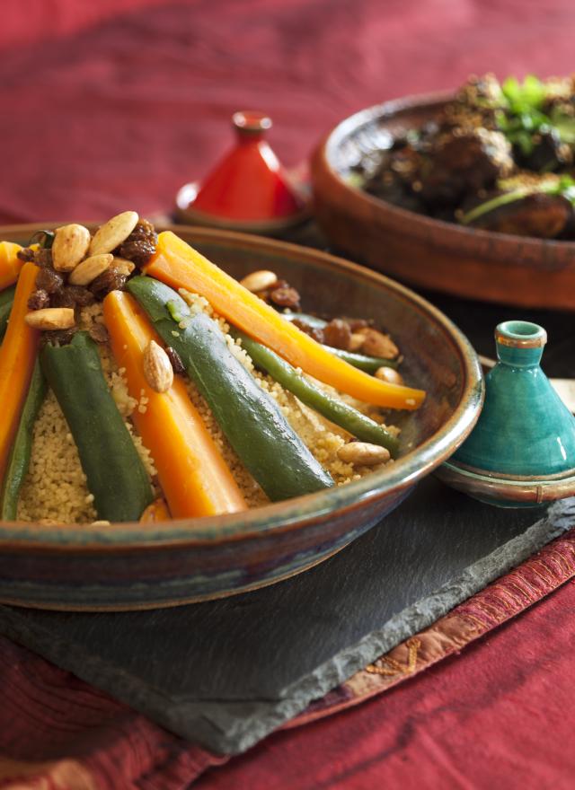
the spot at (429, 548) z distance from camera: 62.1 centimeters
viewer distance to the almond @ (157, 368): 58.8 centimeters
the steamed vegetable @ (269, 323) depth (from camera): 64.5 centimeters
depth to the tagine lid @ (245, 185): 92.3 centimeters
